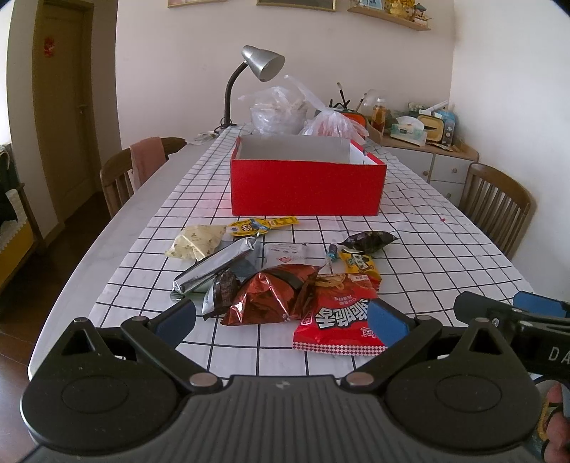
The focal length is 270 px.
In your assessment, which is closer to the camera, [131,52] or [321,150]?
[321,150]

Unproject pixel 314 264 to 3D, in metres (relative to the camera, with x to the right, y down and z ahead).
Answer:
(0.044, 0.037, 0.367)

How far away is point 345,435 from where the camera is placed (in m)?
0.041

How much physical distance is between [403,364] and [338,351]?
19.2 cm

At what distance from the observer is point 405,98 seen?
1.183m

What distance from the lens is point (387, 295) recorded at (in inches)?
12.39

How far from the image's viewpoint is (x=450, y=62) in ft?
3.459

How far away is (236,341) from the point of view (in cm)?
25.3

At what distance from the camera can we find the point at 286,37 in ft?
3.290

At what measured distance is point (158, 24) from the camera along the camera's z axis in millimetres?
880

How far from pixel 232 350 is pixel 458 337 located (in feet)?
0.707

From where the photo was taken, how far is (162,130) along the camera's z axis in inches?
46.77

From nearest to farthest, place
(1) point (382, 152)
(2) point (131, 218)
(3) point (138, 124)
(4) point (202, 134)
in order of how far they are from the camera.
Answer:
(2) point (131, 218)
(1) point (382, 152)
(4) point (202, 134)
(3) point (138, 124)

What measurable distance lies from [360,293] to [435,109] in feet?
4.467

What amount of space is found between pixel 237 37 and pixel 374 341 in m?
1.313

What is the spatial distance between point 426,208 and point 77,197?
2.807 metres

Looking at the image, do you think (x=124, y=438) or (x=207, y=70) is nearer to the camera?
(x=124, y=438)

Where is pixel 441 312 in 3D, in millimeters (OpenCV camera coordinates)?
(202, 96, 285)

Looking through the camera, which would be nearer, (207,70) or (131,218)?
(131,218)

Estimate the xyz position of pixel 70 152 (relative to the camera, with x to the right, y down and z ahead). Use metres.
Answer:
(-1.953, -0.777, 1.791)

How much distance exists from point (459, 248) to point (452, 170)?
89.3cm

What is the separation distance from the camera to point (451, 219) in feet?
1.638

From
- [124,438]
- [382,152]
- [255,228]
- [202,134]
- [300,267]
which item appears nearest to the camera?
[124,438]
